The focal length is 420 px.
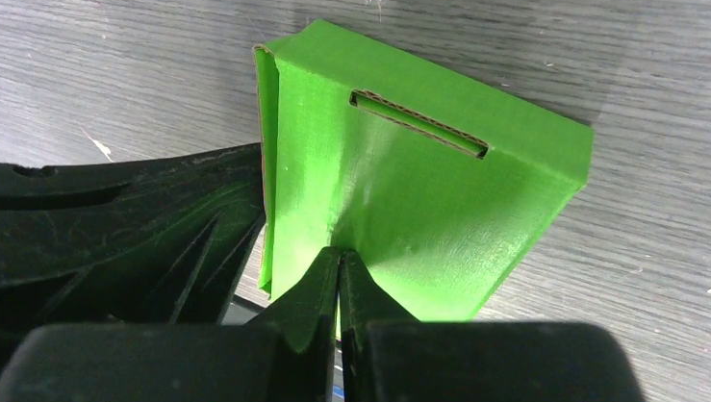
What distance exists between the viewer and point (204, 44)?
14.4cm

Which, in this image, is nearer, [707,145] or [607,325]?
[707,145]

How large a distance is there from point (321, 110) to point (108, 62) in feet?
0.40

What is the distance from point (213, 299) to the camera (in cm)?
14.5

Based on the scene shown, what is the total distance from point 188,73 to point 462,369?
15.7 cm

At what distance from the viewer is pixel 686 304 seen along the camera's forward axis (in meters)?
0.13

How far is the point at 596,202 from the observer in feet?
0.39

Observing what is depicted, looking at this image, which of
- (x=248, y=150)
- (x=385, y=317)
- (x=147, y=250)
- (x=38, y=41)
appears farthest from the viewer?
(x=38, y=41)

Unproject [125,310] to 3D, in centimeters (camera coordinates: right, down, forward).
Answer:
(-6.8, 3.2, 12.0)

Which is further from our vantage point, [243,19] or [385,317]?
[243,19]

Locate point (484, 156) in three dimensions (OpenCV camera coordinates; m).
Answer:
(0.029, -0.010, 0.096)

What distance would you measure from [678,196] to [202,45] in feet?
0.50

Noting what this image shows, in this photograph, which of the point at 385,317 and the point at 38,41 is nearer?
the point at 385,317

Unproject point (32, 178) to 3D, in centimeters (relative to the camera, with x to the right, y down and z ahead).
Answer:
(-8.2, -0.6, 10.3)

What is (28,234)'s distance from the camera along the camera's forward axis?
84mm

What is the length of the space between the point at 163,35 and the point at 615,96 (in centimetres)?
14.5

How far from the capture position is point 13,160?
0.29 m

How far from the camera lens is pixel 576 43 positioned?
9.7cm

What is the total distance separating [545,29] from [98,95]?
0.19 m

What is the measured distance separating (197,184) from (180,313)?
0.04 meters

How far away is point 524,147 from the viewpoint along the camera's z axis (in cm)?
9.4

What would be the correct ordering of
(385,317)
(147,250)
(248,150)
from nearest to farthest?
(385,317) < (147,250) < (248,150)

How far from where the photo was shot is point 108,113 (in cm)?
19.8
